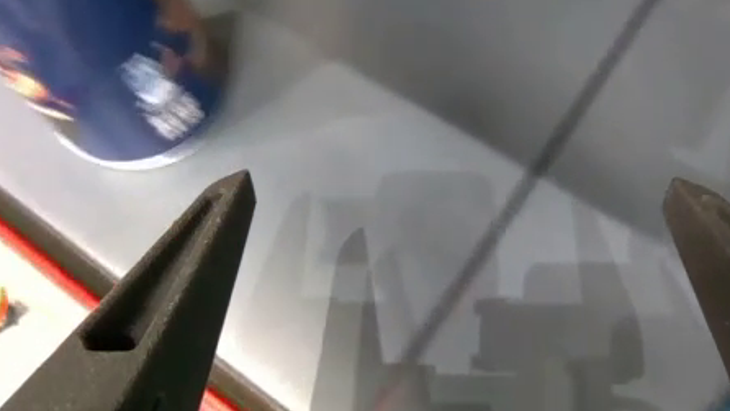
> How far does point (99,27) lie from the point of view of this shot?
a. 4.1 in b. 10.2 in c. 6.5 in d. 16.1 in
c. 6.5 in
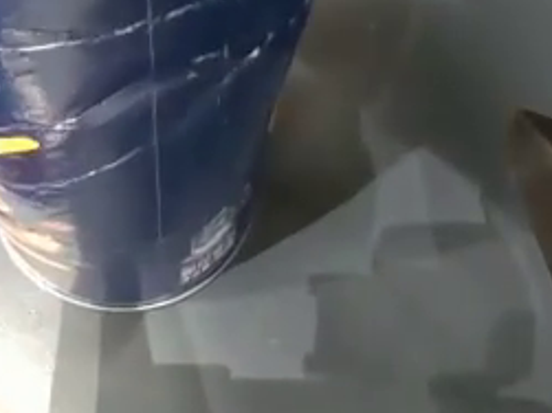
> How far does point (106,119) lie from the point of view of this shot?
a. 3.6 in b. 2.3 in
a. 3.6 in
